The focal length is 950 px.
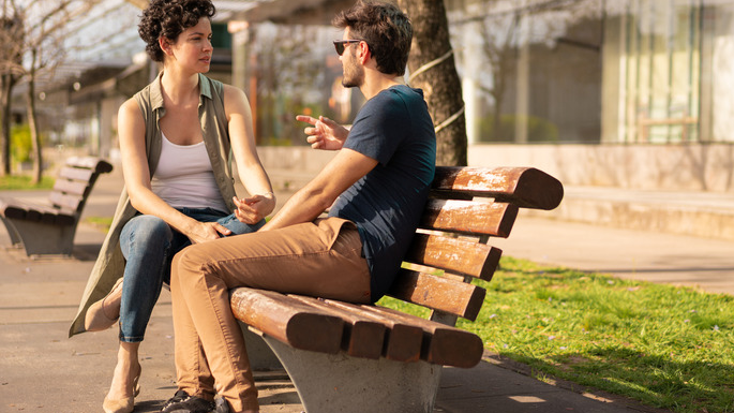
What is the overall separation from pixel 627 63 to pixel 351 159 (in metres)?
15.3

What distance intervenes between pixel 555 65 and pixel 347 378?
1679 centimetres

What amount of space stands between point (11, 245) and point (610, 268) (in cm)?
572

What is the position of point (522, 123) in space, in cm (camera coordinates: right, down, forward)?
(322, -171, 1980)

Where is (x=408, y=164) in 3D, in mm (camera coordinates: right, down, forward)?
(142, -142, 3252)

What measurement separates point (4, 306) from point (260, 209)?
121 inches

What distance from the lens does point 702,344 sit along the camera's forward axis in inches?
189

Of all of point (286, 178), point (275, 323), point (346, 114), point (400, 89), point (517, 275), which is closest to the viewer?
point (275, 323)

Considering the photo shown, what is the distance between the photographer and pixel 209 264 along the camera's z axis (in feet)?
10.0

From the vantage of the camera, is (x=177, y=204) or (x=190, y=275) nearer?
(x=190, y=275)

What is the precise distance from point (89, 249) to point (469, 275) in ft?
22.2

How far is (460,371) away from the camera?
433 cm

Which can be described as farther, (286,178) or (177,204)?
(286,178)

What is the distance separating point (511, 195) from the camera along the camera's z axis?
3018 mm

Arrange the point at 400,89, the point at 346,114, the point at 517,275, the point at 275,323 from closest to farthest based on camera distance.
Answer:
the point at 275,323 → the point at 400,89 → the point at 517,275 → the point at 346,114

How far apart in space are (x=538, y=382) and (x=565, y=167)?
14017mm

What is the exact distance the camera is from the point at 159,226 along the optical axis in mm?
3536

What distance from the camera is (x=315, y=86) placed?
2713 cm

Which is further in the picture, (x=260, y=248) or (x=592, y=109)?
(x=592, y=109)

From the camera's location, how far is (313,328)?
2606 millimetres

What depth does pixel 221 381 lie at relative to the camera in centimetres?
299

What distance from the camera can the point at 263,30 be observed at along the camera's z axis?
97.5 ft

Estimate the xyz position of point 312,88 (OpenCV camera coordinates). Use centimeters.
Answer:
(-156, -337, 2729)
